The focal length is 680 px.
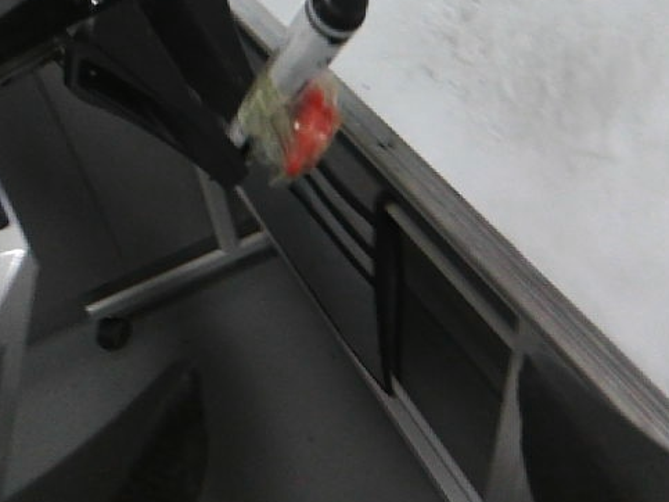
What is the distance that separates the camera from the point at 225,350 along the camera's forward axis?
1319 mm

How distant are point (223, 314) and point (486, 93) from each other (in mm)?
1090

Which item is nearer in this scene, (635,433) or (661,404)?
(635,433)

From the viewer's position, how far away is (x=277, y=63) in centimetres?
20.0

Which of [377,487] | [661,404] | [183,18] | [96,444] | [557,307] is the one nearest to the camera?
[96,444]

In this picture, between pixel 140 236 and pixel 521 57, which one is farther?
pixel 140 236

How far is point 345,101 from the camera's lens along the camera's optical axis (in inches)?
16.27

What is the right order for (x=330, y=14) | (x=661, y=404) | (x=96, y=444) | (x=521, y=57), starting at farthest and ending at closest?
(x=521, y=57)
(x=661, y=404)
(x=330, y=14)
(x=96, y=444)

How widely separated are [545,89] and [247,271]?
115.3 cm

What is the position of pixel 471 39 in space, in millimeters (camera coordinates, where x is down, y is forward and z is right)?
(-111, 351, 72)

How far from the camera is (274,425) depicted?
3.964 feet

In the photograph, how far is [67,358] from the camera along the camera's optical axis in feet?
4.425

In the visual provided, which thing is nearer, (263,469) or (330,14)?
(330,14)

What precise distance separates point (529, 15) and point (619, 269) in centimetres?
13.3

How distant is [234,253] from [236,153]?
1.215 meters

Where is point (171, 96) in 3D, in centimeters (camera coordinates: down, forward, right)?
(-5.3, 23.5, -5.6)

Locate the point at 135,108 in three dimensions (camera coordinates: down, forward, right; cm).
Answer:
(-5.1, 24.5, -7.2)

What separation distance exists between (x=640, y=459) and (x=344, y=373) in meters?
1.175

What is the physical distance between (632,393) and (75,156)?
112.3 centimetres

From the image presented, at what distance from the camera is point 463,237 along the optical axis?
336 millimetres

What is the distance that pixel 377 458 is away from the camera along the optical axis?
3.712ft

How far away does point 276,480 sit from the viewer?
114.7 cm

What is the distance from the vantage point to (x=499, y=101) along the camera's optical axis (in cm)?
33.6
